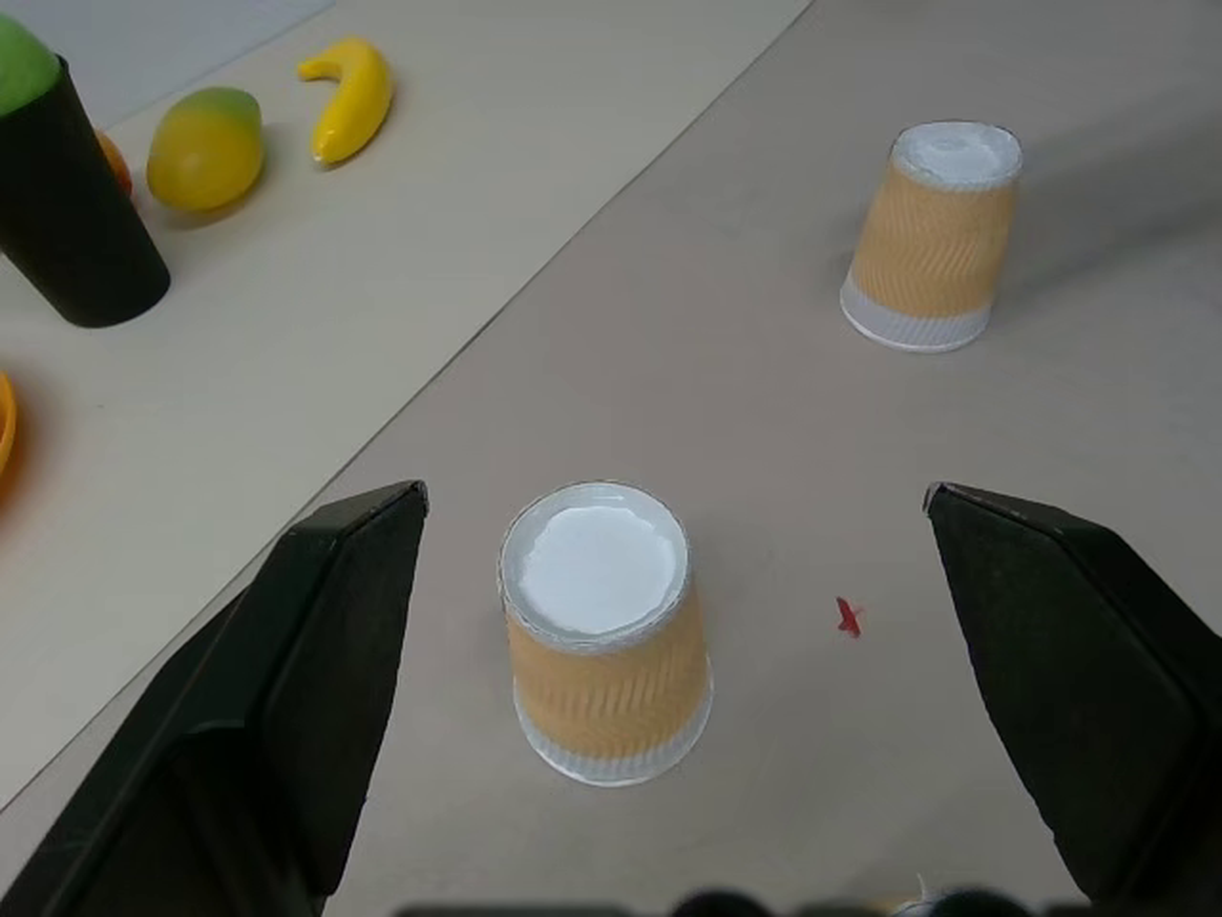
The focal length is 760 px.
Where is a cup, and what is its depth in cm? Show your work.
Position in the image: (919, 291)
Edge pixels: (903, 348), (962, 122)
Size in the image = √((962 - 903)² + (348 - 122)²) = 234 px
Physical size ≈ 9.9 cm
Distance = focal length · physical size / size in the image = 760 · 9.9 / 234 = 32.2 cm
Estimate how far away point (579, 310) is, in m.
0.393
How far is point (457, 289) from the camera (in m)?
0.413
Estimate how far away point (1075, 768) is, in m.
0.073
